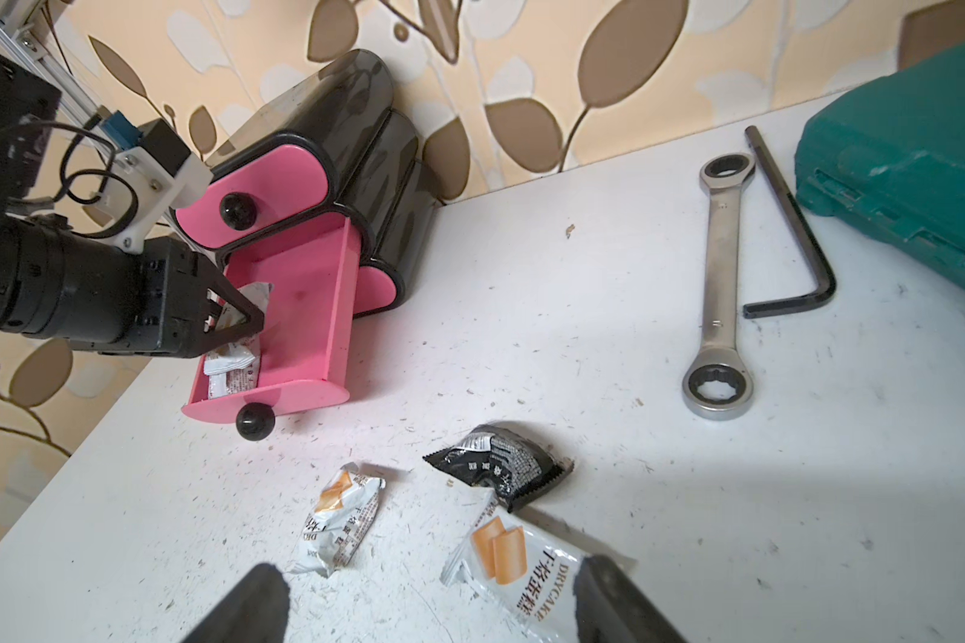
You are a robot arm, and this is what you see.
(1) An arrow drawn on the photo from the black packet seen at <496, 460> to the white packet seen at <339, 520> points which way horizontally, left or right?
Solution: left
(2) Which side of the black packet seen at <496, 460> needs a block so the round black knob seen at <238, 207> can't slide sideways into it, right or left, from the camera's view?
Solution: left
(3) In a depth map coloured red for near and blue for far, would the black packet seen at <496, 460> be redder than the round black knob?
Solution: yes
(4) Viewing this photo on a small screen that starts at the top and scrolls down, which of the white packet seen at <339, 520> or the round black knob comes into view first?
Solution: the round black knob
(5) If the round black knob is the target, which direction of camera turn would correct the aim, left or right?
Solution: left
